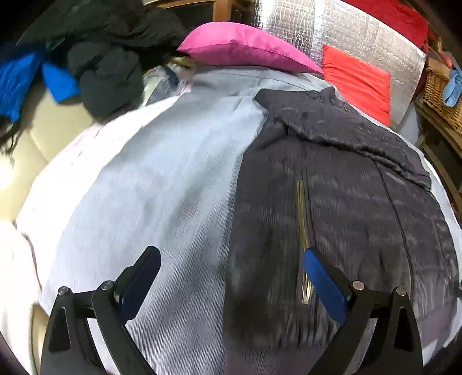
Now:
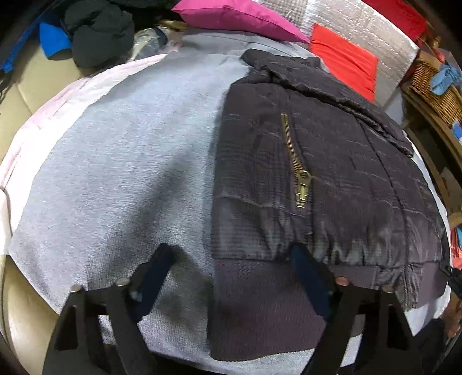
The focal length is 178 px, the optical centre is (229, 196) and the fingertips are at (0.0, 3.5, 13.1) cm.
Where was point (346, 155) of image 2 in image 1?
[361, 222]
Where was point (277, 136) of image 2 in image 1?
[290, 225]
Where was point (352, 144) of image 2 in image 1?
[369, 203]
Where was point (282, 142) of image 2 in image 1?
[296, 232]
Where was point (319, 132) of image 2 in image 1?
[335, 198]
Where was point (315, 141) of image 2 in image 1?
[331, 212]
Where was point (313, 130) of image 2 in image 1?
[329, 197]
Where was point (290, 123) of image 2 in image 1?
[305, 196]
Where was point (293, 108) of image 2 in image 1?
[308, 172]
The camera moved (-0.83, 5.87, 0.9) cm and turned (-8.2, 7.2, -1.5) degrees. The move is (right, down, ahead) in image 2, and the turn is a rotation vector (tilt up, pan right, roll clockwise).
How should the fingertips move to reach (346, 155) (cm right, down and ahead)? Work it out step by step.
Same point in image 1: (361, 222)
Lens distortion: too large to triangulate
Estimated depth ≈ 17.0 cm
Right of the camera ≈ 13.7 cm
Down from the camera ≈ -4.7 cm
Offset = (right, down, depth) - fingertips = (13.7, -4.7, 17.0) - (0.0, 3.5, 13.1) = (13.7, -8.2, 3.9) cm
Between the fingers? no
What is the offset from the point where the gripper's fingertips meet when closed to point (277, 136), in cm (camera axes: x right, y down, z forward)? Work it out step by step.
Same point in image 1: (290, 225)
Lens distortion: too large to triangulate
Estimated depth ≈ 15.8 cm
Right of the camera ≈ 4.6 cm
Down from the camera ≈ -5.7 cm
Offset = (right, down, depth) - fingertips = (4.6, -5.7, 15.8) - (0.0, 3.5, 13.1) = (4.6, -9.2, 2.7) cm
Between the fingers? no
